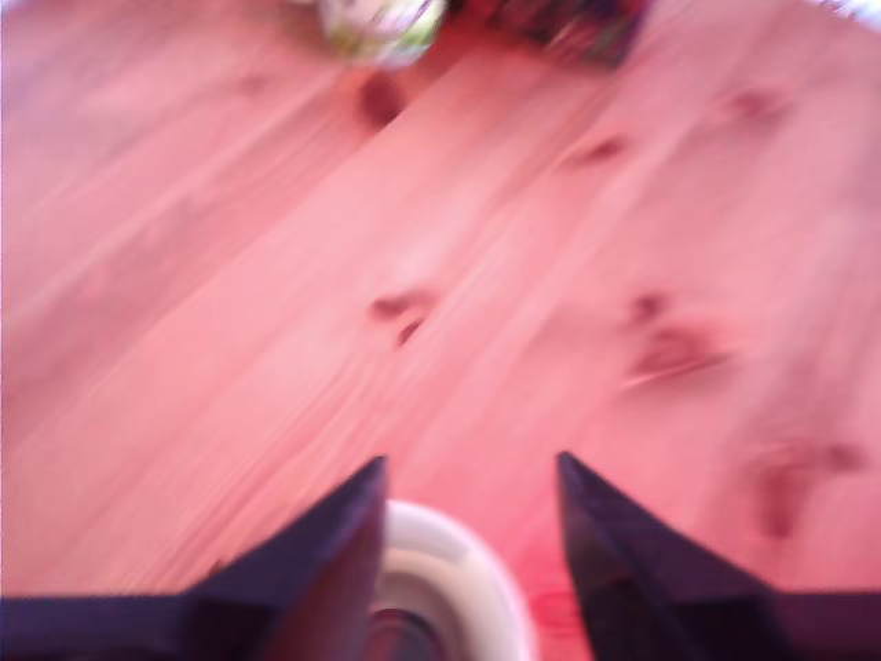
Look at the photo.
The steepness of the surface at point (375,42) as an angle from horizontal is 88 degrees.
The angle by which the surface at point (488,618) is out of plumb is 11 degrees.
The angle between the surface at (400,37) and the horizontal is 86 degrees.
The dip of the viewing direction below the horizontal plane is 60 degrees.
